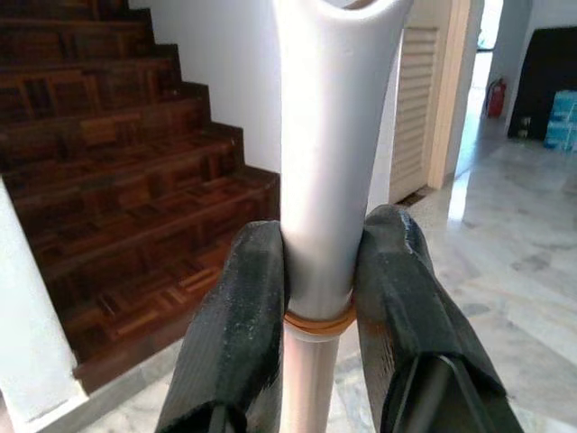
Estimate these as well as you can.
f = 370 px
The depth of the spot at (296, 345) exceeds that of the spot at (290, 123) by 3.5 cm.
The depth of the spot at (70, 402) exceeds that of the spot at (334, 237) by 78.5 cm.
The camera is separated from the spot at (283, 191) by 8.4 cm.
As the crow flies, the spot at (220, 287) to the spot at (364, 246) is 3.5 cm.
The spot at (296, 345) and the spot at (70, 402) are 100.5 cm apart.
